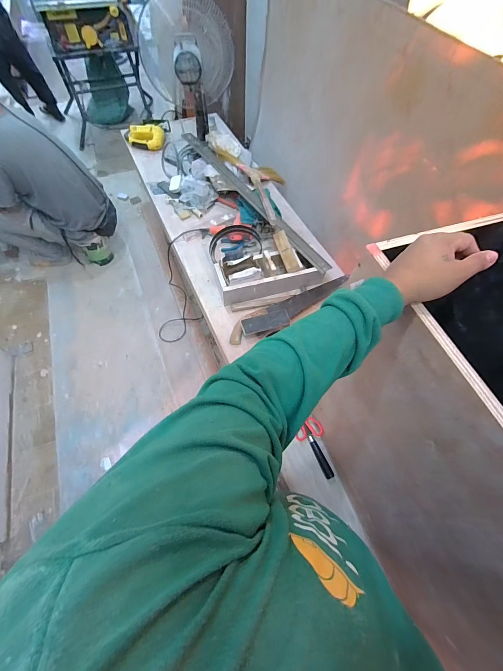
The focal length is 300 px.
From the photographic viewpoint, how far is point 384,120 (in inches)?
37.53

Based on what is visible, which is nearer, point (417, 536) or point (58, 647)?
point (58, 647)

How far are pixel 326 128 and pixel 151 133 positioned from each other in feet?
2.96

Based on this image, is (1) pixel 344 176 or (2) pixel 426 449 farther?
(1) pixel 344 176

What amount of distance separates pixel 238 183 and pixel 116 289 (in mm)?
974

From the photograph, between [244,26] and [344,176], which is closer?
[344,176]

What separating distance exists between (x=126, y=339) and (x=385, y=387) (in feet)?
4.71

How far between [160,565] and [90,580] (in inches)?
1.11

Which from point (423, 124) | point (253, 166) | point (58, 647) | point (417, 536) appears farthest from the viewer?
point (253, 166)

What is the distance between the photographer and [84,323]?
5.472ft

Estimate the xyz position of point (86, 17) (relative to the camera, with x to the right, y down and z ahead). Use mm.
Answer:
(-1026, -1973, 1849)

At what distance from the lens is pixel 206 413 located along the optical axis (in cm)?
27.1

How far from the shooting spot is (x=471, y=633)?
0.48m

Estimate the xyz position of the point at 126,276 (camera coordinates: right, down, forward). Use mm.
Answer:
(-752, -353, 1798)

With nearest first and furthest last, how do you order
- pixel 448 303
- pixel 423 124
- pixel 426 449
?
pixel 426 449
pixel 448 303
pixel 423 124

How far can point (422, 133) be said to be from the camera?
0.85 m

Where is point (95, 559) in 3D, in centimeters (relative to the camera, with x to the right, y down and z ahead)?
(-6.9, 10.0, 13.3)

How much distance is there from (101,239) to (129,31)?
149.5 centimetres

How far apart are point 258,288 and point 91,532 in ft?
3.25

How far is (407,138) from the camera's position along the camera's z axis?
897mm

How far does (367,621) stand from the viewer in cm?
19.4

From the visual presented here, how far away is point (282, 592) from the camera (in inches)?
6.34

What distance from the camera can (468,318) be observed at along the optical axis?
2.222ft
